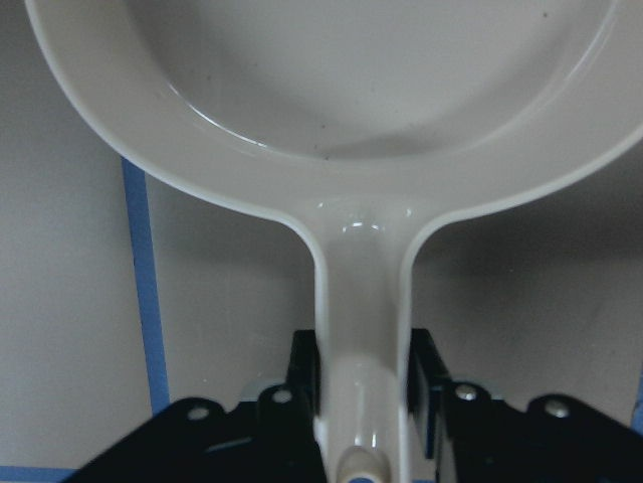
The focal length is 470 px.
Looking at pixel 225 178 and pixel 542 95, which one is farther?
pixel 542 95

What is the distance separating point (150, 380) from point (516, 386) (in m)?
0.178

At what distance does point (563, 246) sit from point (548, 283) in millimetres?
18

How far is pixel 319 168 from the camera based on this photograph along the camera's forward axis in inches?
7.39

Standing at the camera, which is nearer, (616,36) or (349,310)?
(349,310)

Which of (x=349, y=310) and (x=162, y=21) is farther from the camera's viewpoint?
(x=162, y=21)

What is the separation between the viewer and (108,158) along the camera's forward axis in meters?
0.206

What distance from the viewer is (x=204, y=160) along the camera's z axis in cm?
16.6

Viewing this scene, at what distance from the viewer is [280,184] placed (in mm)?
168

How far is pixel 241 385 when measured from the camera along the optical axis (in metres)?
0.230

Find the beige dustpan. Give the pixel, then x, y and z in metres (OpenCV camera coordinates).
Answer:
(332, 91), at (0.001, -0.060, 0.190)

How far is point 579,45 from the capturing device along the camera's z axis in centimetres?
18.0

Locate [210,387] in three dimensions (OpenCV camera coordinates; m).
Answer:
(-0.059, 0.072, 0.231)

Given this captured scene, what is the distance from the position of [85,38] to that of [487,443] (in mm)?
165

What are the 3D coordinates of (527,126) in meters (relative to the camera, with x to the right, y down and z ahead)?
(0.077, -0.044, 0.182)

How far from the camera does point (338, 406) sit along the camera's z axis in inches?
5.85

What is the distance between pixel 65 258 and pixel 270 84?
125mm

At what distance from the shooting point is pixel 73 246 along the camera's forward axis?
0.709ft
